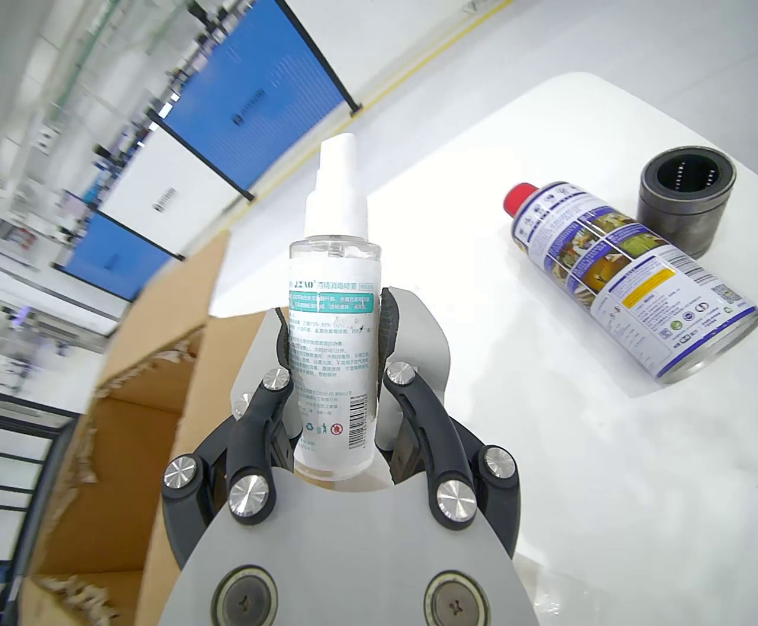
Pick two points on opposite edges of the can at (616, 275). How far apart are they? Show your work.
True size ≈ 6.5 cm
Edges: (585, 308), (656, 234)
Size in pixels = √((656 − 585)² + (308 − 234)²) = 103 px
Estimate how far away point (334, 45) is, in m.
2.179
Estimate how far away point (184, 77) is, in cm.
225.0
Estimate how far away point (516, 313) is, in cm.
26.1
